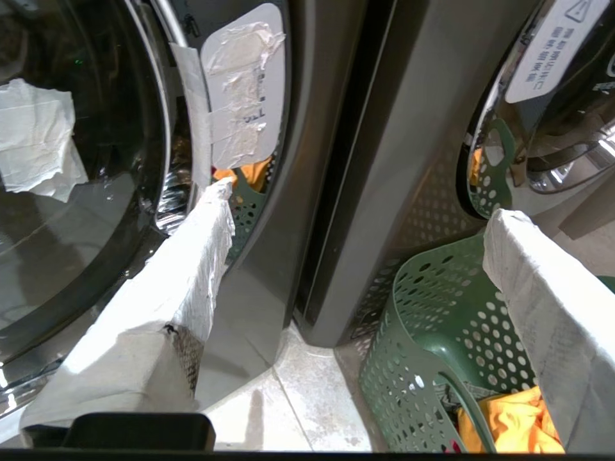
Estimate, in the real 3D scene, the distance from the spot at pixel column 468, row 303 to the spot at pixel column 560, row 160. Use a full sentence.
=> The Euclidean distance from the spot at pixel column 468, row 303 to the spot at pixel column 560, row 160 measures 257 mm.
So which is further, the spot at pixel column 293, row 379 or the spot at pixel column 560, row 160? Use a full sentence.
=> Of the spot at pixel column 293, row 379 and the spot at pixel column 560, row 160, the more remote from the camera is the spot at pixel column 293, row 379.
Taking 300 mm as the threshold, is the spot at pixel column 513, row 409 beyond it from the camera? Reply YES or NO.
=> YES
How far is it from the spot at pixel column 18, row 107 over to the spot at pixel column 1, row 382? Use a full sentence.
=> The actual distance between the spot at pixel column 18, row 107 and the spot at pixel column 1, row 382 is close to 198 mm.
